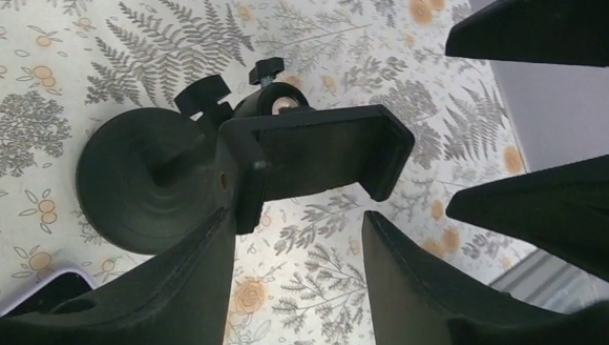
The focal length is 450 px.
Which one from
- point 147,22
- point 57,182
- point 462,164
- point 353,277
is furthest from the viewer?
point 462,164

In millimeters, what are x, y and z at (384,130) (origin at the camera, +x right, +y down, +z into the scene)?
(32, -16, 177)

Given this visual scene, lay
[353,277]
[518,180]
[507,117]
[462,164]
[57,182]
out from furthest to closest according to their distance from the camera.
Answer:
[507,117] → [462,164] → [353,277] → [57,182] → [518,180]

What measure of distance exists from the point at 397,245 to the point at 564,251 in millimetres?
69

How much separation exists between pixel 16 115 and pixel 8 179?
0.045 m

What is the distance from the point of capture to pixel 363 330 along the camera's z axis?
17.06 inches

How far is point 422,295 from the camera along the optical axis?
81 millimetres

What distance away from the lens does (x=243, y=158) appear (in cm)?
14.3

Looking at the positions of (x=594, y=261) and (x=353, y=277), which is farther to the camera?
(x=353, y=277)

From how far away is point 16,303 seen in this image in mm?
288

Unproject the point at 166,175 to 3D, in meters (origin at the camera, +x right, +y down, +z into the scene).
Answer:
(-0.102, 0.002, 0.335)

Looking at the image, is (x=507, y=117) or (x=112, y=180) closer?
(x=112, y=180)

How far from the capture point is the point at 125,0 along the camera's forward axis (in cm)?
36.2

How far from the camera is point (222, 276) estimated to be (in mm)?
122

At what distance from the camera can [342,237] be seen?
1.438 ft

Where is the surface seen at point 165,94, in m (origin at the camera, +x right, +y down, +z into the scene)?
(-0.113, -0.064, 0.367)

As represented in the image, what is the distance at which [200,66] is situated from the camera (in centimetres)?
38.8

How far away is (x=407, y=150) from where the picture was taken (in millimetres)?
178

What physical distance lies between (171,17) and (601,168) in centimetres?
35.0

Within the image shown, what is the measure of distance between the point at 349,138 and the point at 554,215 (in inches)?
2.90

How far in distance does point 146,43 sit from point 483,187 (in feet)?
1.021

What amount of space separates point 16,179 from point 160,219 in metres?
0.097

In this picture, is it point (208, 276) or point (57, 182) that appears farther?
point (57, 182)
